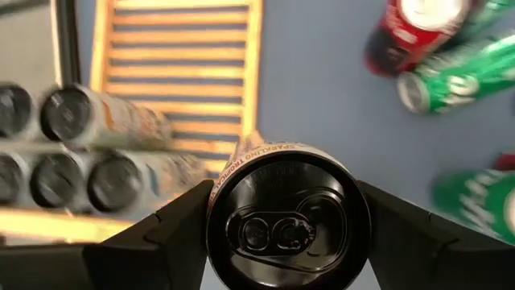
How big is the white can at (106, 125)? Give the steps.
Actual span ≈ 14.5 cm
Endpoints: (43, 105), (166, 145)
Span in the image = sqrt((166 - 43)^2 + (145 - 105)^2) = 129 px
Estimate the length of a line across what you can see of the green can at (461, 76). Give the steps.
Actual span ≈ 6.2 cm
Endpoints: (452, 49), (470, 102)
Span in the image = sqrt((470 - 452)^2 + (102 - 49)^2) = 56 px
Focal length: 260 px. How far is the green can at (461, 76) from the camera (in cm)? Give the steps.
Distance = focal length * actual span / span in the image = 260 * 6.2 / 56 = 28.8 cm
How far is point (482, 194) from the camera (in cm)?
24.1
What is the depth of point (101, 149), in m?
0.252
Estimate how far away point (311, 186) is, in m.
0.087
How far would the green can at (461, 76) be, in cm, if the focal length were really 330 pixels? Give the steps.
Distance = focal length * actual span / span in the image = 330 * 6.2 / 56 = 36.5 cm
